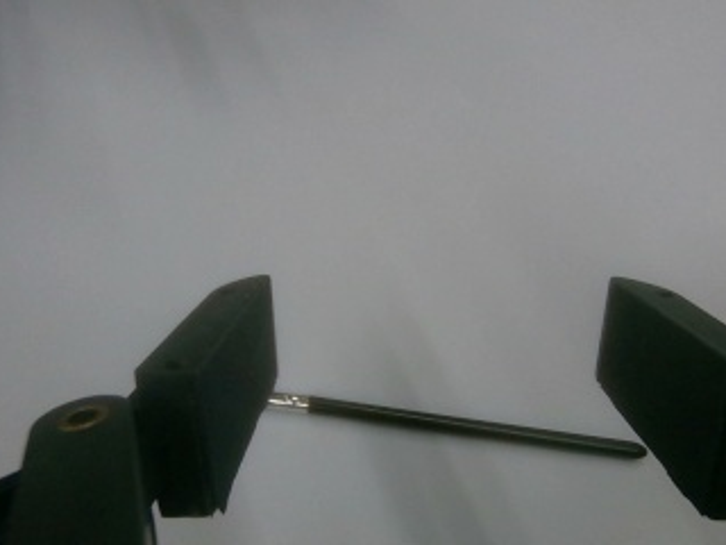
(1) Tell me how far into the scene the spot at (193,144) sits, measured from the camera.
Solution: 9in
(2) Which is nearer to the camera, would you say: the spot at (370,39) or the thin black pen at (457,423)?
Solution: the thin black pen at (457,423)
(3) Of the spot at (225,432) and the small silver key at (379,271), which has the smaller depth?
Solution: I can't answer that: there isn't a small silver key in the photo.
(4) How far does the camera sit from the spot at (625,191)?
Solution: 9in
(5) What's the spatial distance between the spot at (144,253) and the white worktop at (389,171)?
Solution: 4in
